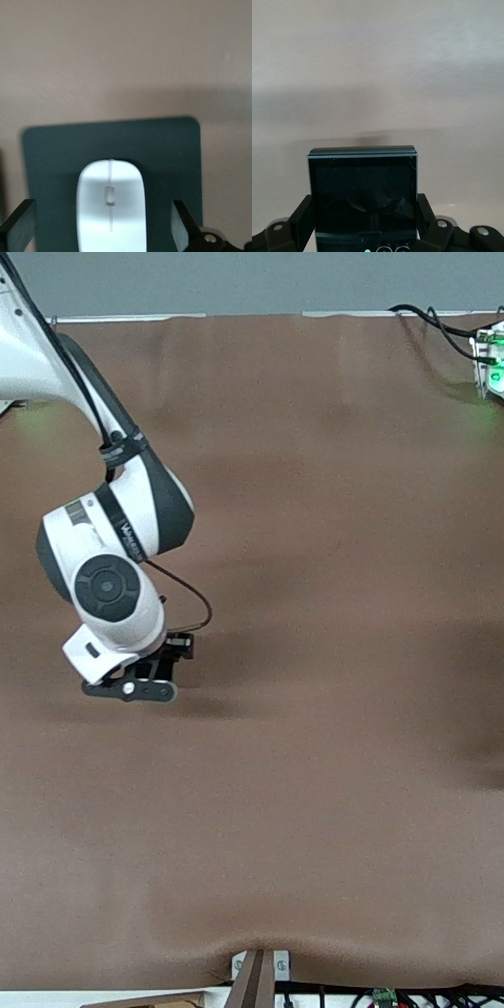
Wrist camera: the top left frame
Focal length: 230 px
From the camera, the white oval mouse at column 110, row 217 is more distant than pixel column 1, row 237 by 8.6 centimetres.
The distance from the camera to pixel column 48, row 106 comes out to 20.3 centimetres.
From the viewpoint of this photo, pixel column 130, row 158 is 20.4 centimetres away.
The distance from the camera to pixel column 92, row 136 comes out to 20.3 centimetres.
Measured point to point, pixel column 44, row 187 and the white oval mouse at column 110, row 217 are 6.8 centimetres apart.
